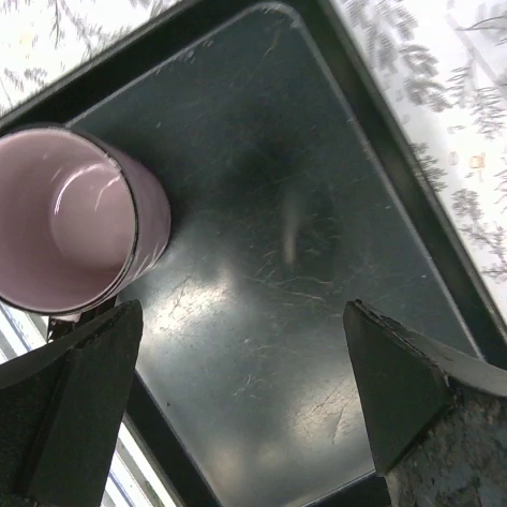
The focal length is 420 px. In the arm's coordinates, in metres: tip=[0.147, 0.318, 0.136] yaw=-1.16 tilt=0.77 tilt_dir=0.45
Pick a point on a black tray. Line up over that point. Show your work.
Black tray: at (273, 261)
Where the gripper would land: (253, 262)
Error right in the image ~ 0.013 m
Error up in the image ~ 0.001 m
Image right, in the arm's axes = (cos(yaw), sin(yaw)) = (cos(-1.16), sin(-1.16)) = (0.399, -0.917)
Image up, in the arm's axes = (-sin(yaw), cos(yaw)) = (0.917, 0.399)
Move = error right * image right + error up * image up = 0.013 * (0.399, -0.917) + 0.001 * (0.917, 0.399) = (0.006, -0.012) m
Target = tip + move = (0.147, 0.318) + (0.006, -0.012) = (0.153, 0.306) m
Distance to move = sqrt(0.006**2 + (-0.012)**2) = 0.013 m
Lined up already (within 0.02 m)? 0.013 < 0.02, so yes
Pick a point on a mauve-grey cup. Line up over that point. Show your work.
Mauve-grey cup: at (54, 218)
Where the gripper would land: (253, 262)
Error right in the image ~ -0.129 m
Error up in the image ~ 0.030 m
Image right, in the arm's axes = (cos(yaw), sin(yaw)) = (cos(-1.16), sin(-1.16)) = (0.399, -0.917)
Image up, in the arm's axes = (-sin(yaw), cos(yaw)) = (0.917, 0.399)
Move = error right * image right + error up * image up = -0.129 * (0.399, -0.917) + 0.030 * (0.917, 0.399) = (-0.024, 0.130) m
Target = tip + move = (0.147, 0.318) + (-0.024, 0.130) = (0.123, 0.448) m
Distance to move = sqrt((-0.024)**2 + 0.130**2) = 0.132 m
Lined up already (within 0.02 m)? 0.132 >= 0.02, so no
